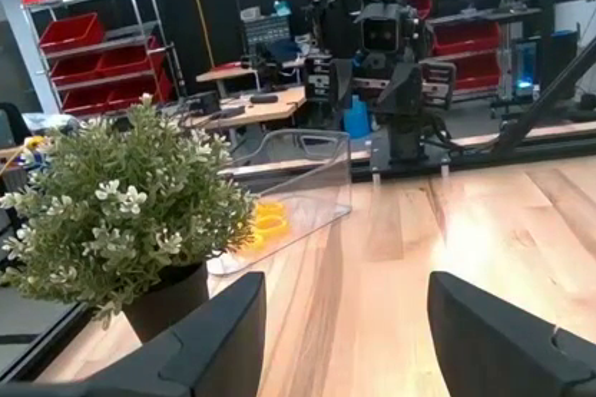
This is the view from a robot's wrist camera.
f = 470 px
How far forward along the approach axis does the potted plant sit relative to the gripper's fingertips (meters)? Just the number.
0.196
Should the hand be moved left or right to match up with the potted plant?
left
